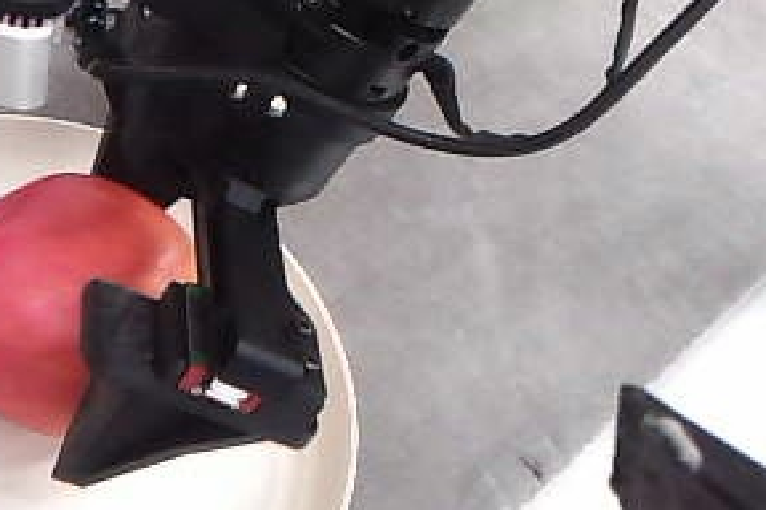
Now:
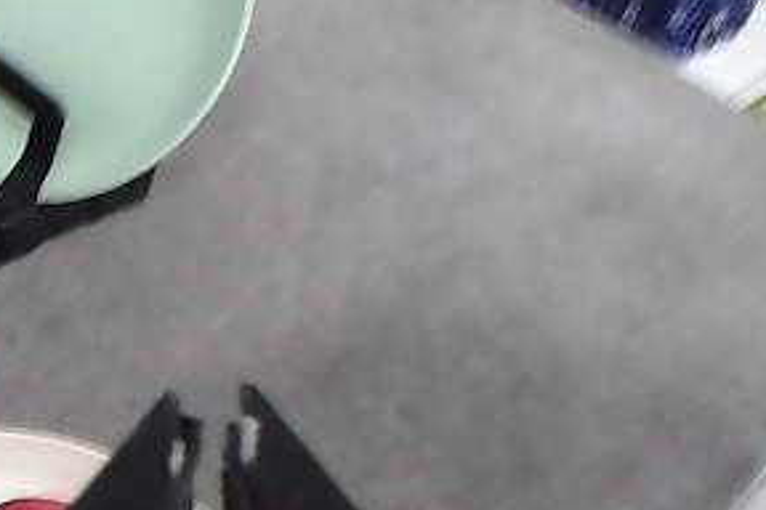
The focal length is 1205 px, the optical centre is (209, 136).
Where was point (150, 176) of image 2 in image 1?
out of view
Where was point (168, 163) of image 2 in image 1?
out of view
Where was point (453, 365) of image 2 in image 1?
[511, 103]
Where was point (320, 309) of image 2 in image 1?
hidden
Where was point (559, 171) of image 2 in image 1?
out of view
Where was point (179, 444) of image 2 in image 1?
on the gripper
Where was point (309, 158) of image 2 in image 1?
out of view
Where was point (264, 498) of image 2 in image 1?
on the gripper
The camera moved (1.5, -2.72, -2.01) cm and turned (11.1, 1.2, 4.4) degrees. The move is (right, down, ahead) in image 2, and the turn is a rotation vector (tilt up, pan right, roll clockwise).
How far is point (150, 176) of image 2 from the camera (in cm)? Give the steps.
In image 1: out of view, so can't triangulate
Depth ≈ 64.7 cm
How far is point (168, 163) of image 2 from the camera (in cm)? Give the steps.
In image 1: out of view, so can't triangulate
Depth ≈ 67.5 cm
